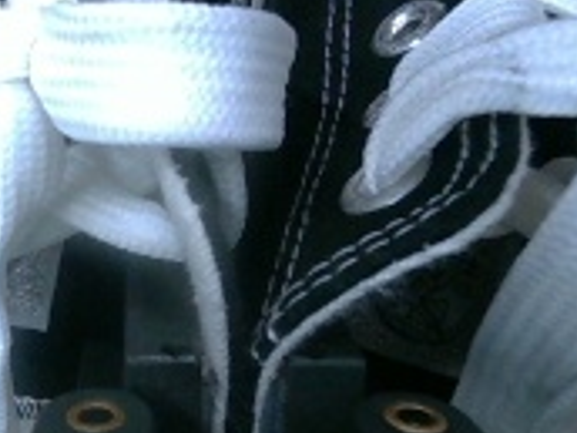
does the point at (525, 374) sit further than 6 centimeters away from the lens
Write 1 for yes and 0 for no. 1
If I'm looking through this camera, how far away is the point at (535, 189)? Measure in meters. 0.086 meters
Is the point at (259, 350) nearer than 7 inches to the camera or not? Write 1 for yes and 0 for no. 1
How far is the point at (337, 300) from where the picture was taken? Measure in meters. 0.084 meters
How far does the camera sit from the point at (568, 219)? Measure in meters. 0.082 meters
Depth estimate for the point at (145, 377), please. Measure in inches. 3.2 inches
